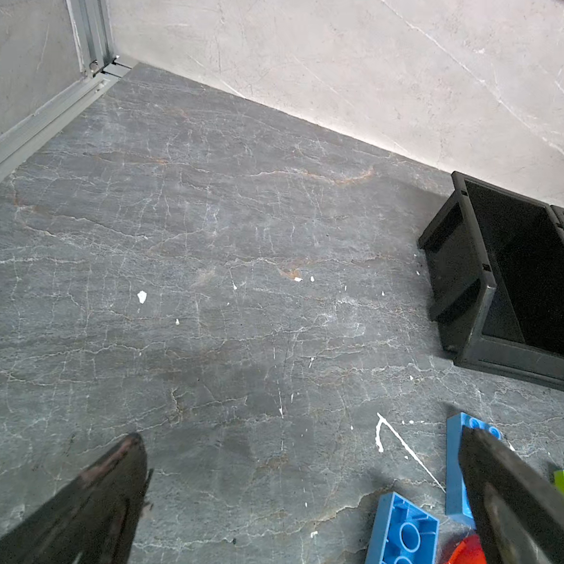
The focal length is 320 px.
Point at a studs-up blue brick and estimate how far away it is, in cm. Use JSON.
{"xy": [405, 530], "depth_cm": 19.6}
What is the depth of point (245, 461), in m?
0.21
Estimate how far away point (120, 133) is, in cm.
34.9
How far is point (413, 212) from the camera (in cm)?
41.2
